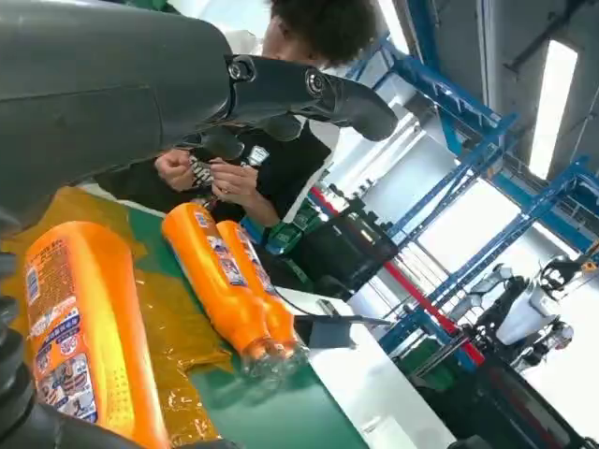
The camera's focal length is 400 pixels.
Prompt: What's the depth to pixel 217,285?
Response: I'd estimate 582 mm.

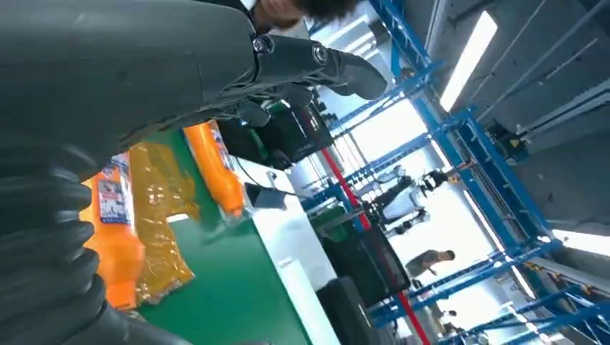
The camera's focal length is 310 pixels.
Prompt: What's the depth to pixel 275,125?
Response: I'd estimate 2346 mm.

